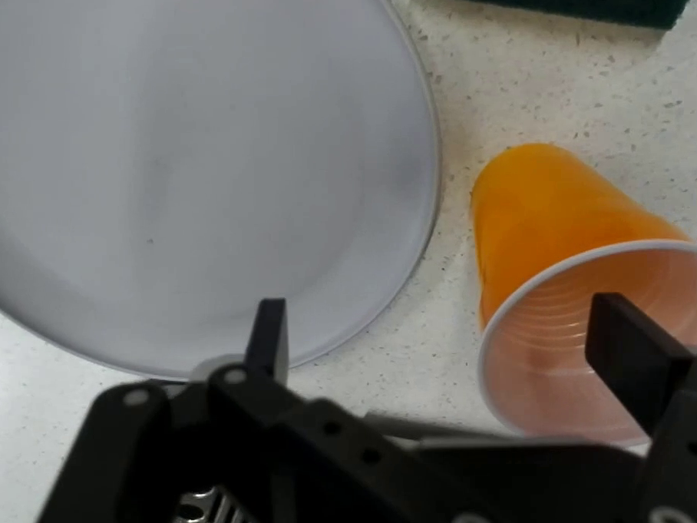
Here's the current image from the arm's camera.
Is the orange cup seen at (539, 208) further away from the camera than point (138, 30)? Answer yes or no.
no
